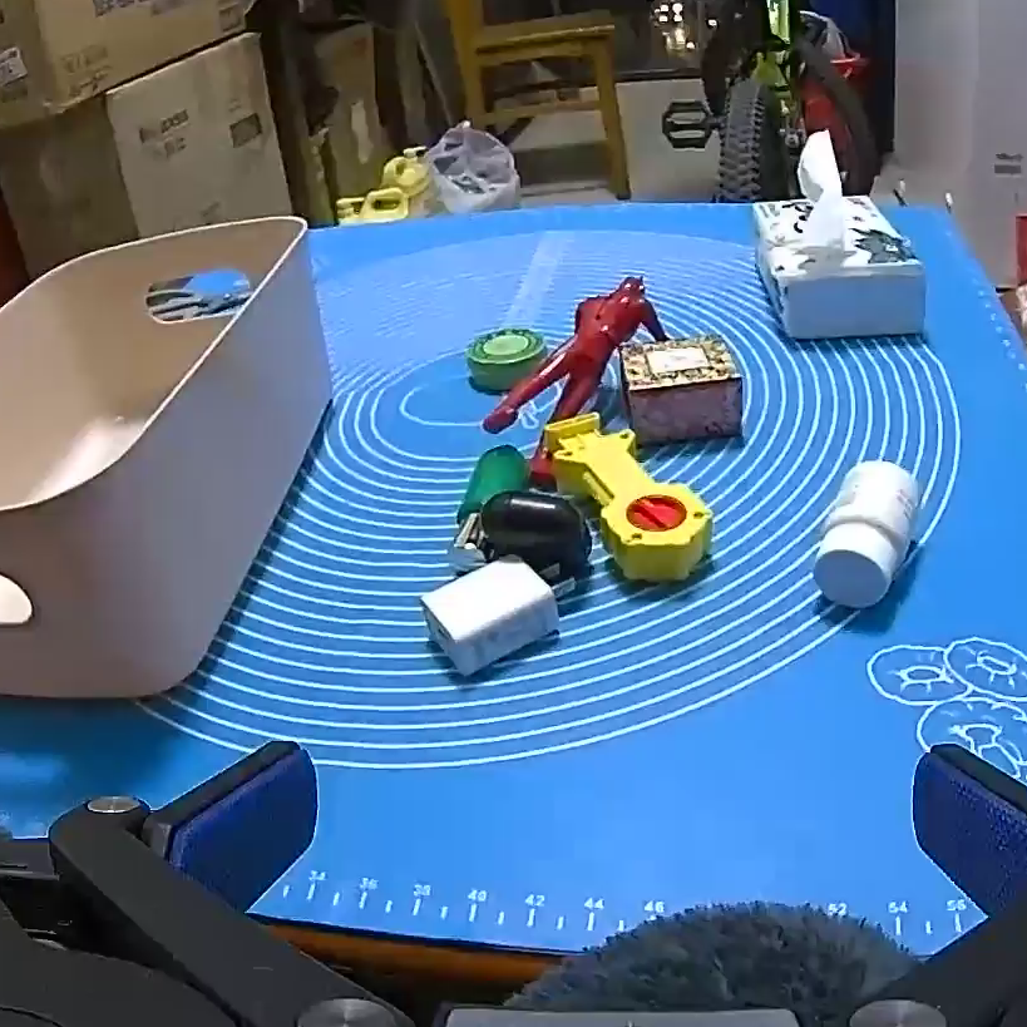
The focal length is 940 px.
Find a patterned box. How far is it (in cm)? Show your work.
Position in the image: (680, 389)
Endpoints: (623, 395), (741, 383)
Span in pixels = sqrt((741 - 623)^2 + (395 - 383)^2) = 119 px
Physical span: about 6.2 cm
Distance = focal length * physical span / span in pixels = 940 * 6.2 / 119 = 49.0 cm
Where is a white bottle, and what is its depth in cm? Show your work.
Position in the image: (868, 531)
Endpoints: (825, 517), (906, 550)
Span in pixels = sqrt((906 - 825)^2 + (550 - 517)^2) = 87 px
Physical span: about 3.7 cm
Distance = focal length * physical span / span in pixels = 940 * 3.7 / 87 = 40.0 cm
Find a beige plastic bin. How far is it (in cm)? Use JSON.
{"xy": [59, 513], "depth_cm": 29.8}
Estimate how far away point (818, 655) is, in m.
0.371
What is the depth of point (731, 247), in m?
0.714
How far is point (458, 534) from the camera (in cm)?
42.1
